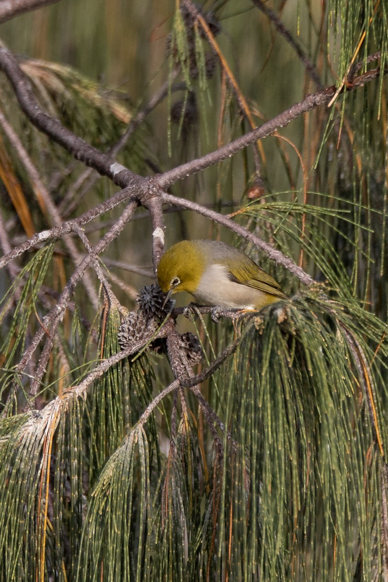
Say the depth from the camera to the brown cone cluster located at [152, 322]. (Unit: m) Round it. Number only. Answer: 0.59
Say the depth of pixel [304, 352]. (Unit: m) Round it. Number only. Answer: 0.49
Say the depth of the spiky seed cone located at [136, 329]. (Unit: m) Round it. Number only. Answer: 0.58
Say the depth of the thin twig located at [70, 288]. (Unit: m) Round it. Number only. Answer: 0.58
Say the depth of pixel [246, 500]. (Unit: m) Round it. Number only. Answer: 0.49
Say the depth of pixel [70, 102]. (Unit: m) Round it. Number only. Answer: 0.88
